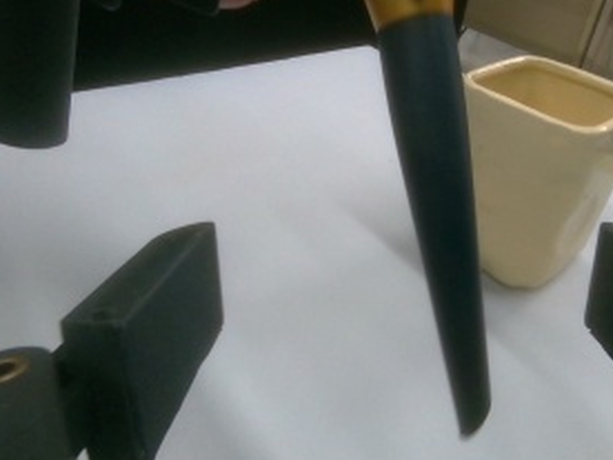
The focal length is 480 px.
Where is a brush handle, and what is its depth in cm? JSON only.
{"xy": [416, 41], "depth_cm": 9.8}
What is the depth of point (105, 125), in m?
0.392
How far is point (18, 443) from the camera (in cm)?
4.8
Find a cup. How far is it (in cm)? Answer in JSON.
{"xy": [534, 221], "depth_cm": 24.7}
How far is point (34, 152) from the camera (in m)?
0.351
